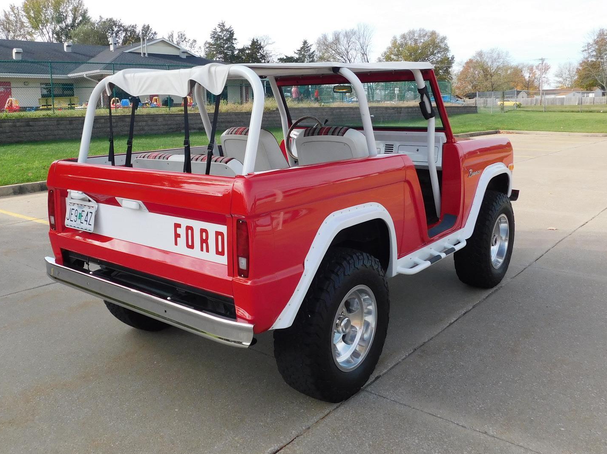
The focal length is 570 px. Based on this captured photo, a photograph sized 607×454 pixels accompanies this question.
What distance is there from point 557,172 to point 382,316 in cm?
1002

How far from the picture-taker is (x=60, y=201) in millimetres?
3677

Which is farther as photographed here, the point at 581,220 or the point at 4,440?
the point at 581,220

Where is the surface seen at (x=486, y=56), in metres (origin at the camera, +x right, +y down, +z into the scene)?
(25.11, -23.48, 78.27)

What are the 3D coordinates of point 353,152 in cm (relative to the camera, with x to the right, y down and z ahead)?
(32, -47, 362)

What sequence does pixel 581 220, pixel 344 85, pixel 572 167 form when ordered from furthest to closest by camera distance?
pixel 572 167
pixel 581 220
pixel 344 85

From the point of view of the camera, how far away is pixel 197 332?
2.82m

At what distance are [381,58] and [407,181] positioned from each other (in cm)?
8001

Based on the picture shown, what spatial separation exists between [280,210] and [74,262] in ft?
5.68

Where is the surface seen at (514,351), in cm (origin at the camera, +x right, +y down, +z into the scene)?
(142, 84, 384)

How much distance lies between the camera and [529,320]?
172 inches

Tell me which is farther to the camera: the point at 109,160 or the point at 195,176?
the point at 109,160

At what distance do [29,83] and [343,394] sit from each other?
34.0m

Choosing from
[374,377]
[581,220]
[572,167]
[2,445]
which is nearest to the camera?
[2,445]

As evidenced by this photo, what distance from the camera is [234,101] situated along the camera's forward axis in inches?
621

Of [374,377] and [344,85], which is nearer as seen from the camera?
[374,377]

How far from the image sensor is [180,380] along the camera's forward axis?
138 inches

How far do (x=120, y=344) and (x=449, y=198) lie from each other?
2692 mm

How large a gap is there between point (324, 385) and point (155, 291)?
1062 millimetres

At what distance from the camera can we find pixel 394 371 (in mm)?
3571

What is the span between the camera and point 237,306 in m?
2.74

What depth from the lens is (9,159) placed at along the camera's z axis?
495 inches

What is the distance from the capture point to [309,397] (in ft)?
10.8
